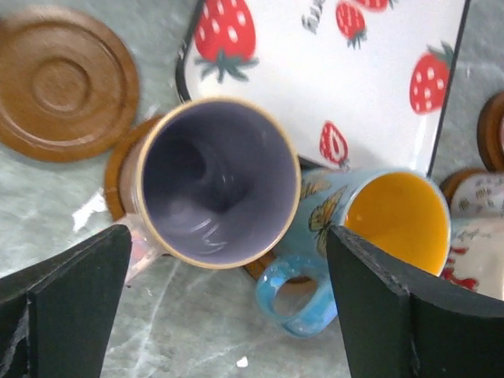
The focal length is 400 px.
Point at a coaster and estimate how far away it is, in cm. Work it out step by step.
Location: (53, 76)
Opposite edges: (54, 6), (54, 161)
Size in pixels = 161 − 6 = 155 px
True size ≈ 10.8 cm
Distance from the camera = focal length × true size / size in pixels = 400 × 10.8 / 155 = 27.9 cm
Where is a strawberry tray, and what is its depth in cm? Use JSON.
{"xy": [322, 42], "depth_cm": 36.2}
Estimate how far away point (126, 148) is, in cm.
29.1
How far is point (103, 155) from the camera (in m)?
0.292
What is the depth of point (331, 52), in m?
0.365
